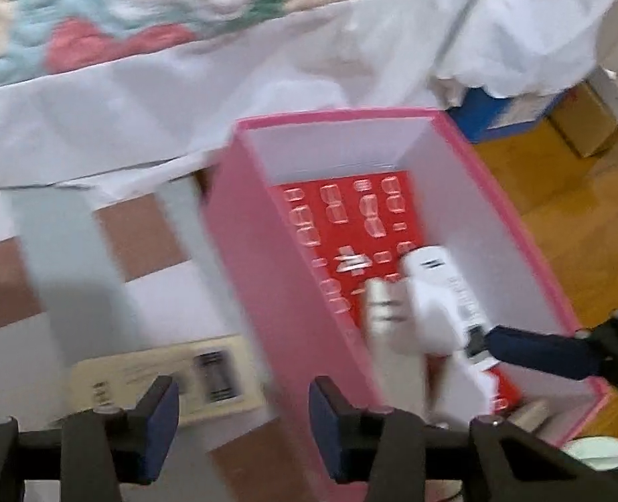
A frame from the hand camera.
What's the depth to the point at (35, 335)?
The camera is 30.7 cm from the point at (35, 335).
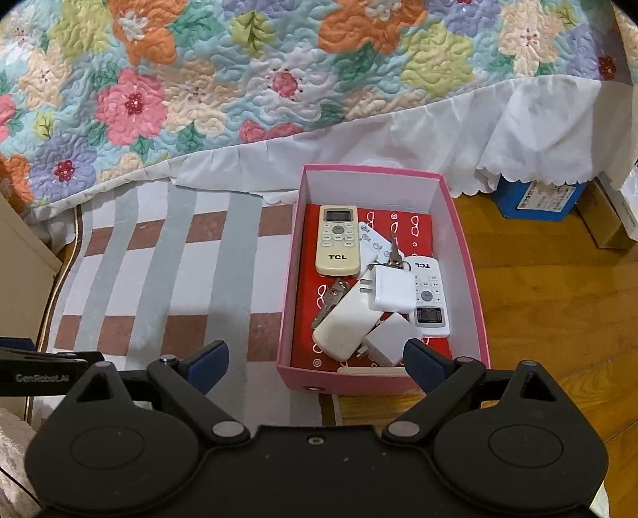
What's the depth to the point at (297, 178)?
The camera is 48.4 cm from the point at (297, 178).
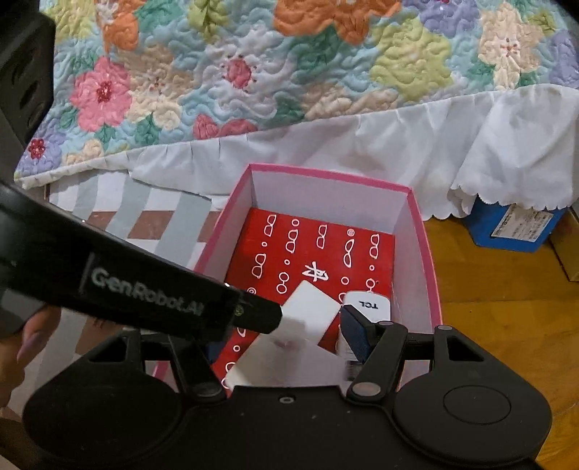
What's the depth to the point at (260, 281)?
The camera is 29.9 cm from the point at (260, 281).
